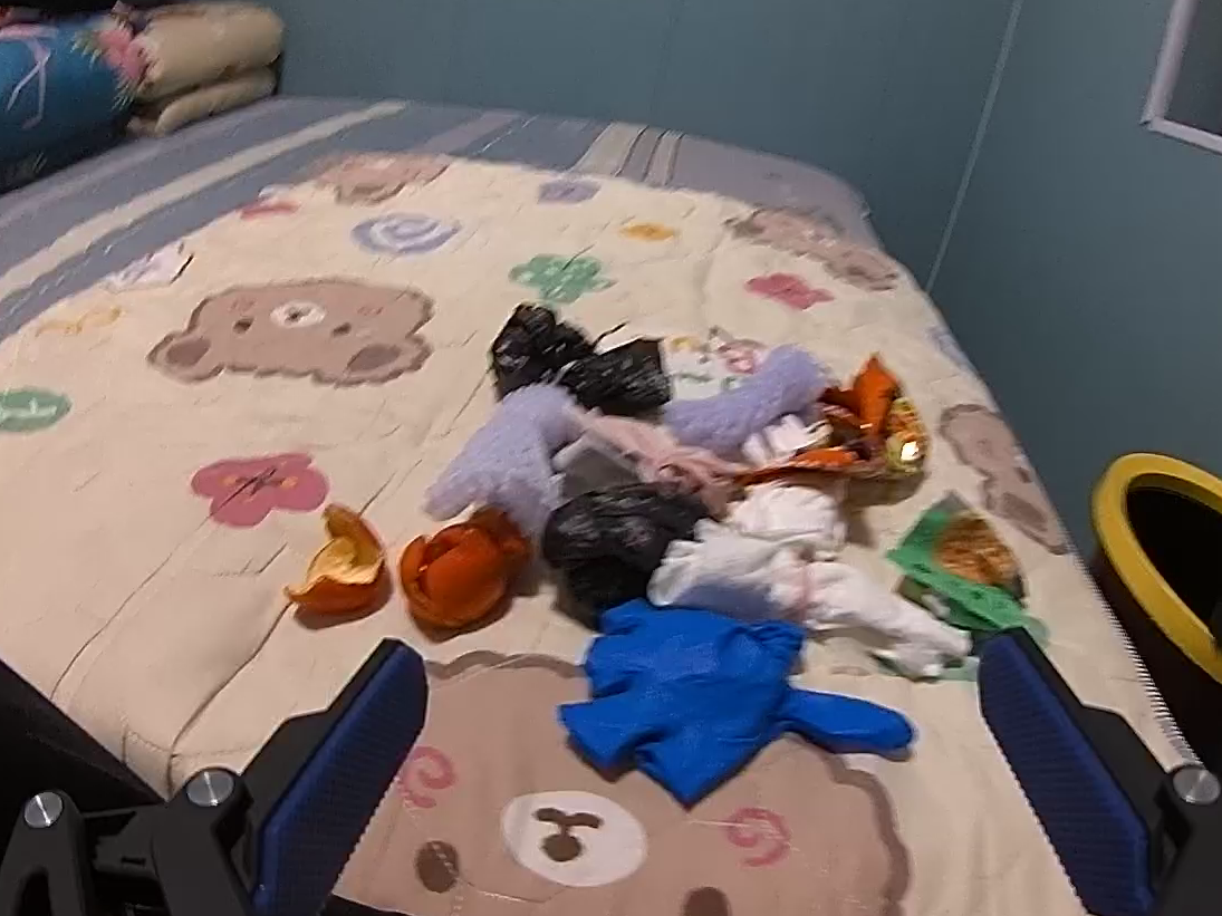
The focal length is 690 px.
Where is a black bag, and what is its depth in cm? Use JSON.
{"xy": [609, 539], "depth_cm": 27.9}
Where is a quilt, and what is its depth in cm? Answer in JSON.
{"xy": [142, 495], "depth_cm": 27.5}
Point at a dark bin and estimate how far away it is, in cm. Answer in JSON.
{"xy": [1147, 482], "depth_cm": 47.8}
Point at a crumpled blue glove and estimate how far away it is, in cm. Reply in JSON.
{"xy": [701, 696], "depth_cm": 23.9}
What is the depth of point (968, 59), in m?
1.525
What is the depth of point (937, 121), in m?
1.632
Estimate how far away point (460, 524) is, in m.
0.294
